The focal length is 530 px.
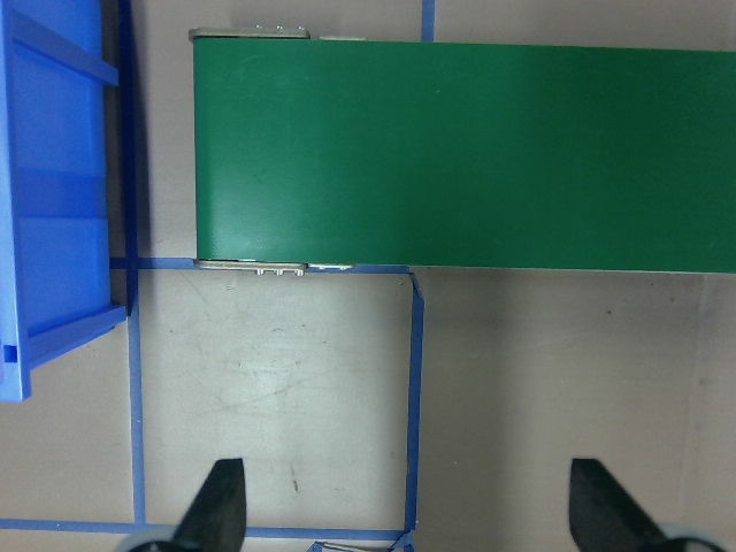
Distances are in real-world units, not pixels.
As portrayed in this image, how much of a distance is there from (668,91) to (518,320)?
202 mm

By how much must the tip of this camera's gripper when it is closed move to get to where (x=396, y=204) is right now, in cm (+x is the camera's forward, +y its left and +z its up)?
(21.2, -0.5, 10.9)

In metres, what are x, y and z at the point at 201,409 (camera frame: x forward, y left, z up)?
(0.463, 0.147, -0.114)

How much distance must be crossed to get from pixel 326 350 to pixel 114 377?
0.605 ft

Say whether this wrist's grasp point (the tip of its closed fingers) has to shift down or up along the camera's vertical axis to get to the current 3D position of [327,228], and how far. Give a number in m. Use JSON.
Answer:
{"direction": "up", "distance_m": 0.093}

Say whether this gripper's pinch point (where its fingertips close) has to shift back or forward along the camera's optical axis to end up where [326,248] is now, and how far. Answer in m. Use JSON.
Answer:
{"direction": "forward", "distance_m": 0.215}

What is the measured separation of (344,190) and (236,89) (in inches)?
3.93

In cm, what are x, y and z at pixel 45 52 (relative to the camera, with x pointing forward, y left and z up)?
(33.2, 20.4, 14.1)

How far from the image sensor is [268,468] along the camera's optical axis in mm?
470

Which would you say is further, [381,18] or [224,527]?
[381,18]

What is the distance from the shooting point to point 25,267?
0.330m

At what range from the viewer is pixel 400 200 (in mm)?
372

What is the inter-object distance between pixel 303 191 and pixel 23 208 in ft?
0.566

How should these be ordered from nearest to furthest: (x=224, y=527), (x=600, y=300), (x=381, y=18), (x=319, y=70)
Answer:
(x=224, y=527)
(x=319, y=70)
(x=381, y=18)
(x=600, y=300)

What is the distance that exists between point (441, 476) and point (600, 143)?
30.2cm

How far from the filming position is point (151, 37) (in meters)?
0.423

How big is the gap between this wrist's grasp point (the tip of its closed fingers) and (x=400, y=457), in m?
0.323

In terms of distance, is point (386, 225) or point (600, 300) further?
point (600, 300)

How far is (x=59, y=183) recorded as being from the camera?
1.198 ft

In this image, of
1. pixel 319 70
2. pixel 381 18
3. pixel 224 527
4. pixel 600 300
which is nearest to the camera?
pixel 224 527

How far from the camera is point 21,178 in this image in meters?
0.322

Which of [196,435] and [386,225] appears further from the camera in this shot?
[196,435]

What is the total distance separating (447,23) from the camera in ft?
1.381

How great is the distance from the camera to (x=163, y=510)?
475 millimetres

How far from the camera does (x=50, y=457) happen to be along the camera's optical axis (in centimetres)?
46.9

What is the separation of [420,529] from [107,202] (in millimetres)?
389

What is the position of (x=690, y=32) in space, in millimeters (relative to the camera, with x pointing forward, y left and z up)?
(421, -254, 195)
